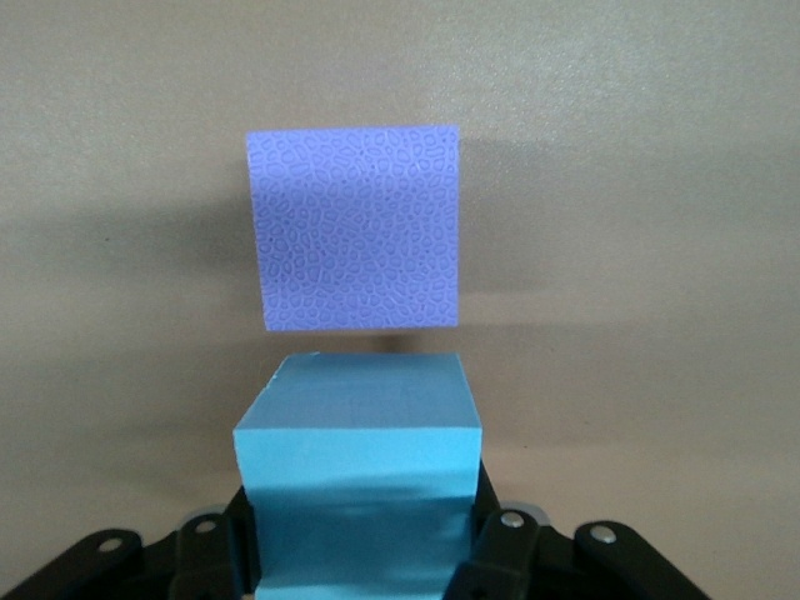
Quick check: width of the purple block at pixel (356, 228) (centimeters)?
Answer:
~5.7 centimeters
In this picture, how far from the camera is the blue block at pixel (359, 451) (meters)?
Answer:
~0.117 meters
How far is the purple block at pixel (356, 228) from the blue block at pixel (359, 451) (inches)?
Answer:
~2.4 inches
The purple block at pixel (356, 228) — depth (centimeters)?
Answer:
~13.6 centimeters
